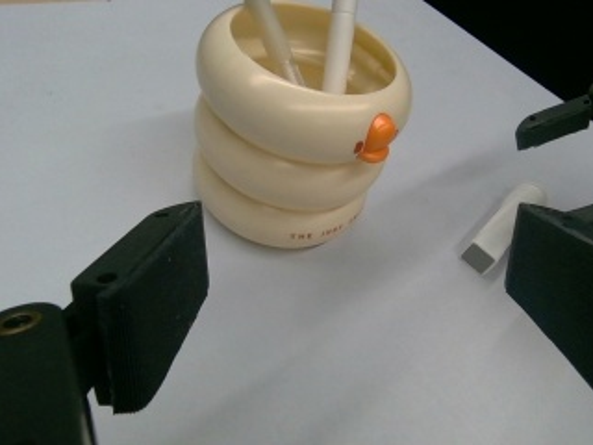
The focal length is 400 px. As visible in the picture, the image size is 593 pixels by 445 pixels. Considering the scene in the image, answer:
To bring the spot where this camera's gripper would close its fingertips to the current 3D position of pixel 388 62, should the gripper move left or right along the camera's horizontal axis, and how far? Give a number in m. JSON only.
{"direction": "right", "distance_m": 0.027}

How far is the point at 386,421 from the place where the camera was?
0.597 ft

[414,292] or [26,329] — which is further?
[414,292]

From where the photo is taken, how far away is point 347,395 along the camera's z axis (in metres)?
0.186

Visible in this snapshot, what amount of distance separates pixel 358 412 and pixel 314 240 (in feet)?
0.287

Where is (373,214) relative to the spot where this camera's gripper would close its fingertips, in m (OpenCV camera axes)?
(0.032, -0.008, 0.153)

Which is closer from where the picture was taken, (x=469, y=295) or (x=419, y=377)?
(x=419, y=377)

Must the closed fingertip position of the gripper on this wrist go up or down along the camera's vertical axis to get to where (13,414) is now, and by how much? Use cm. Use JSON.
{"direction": "down", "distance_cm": 2.1}

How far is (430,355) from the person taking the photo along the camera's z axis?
20.8 centimetres

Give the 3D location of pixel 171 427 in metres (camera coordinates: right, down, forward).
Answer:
(-0.049, 0.082, 0.164)

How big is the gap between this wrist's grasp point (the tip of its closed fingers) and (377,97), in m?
0.080

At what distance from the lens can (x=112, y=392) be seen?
0.240ft

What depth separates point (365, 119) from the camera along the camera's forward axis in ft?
0.537

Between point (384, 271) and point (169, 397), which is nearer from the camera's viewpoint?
point (169, 397)

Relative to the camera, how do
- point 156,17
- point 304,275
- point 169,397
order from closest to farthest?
point 169,397 → point 304,275 → point 156,17

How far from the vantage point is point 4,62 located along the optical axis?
0.908 ft

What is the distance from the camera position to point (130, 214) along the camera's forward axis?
8.84 inches

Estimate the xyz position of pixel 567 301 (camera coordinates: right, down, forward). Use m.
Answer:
(0.057, 0.017, 0.080)

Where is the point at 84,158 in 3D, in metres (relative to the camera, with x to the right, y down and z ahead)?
(-0.121, -0.037, 0.241)

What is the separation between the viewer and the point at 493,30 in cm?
63.5

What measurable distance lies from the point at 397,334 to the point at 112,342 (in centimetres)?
16.9

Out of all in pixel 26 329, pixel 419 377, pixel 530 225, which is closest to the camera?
pixel 26 329

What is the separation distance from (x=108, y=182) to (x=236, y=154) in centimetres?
9.3

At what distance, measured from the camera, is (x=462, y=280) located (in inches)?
9.59

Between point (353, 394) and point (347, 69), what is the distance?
0.530 ft

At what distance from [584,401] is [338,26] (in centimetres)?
24.2

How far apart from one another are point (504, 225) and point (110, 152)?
0.822 ft
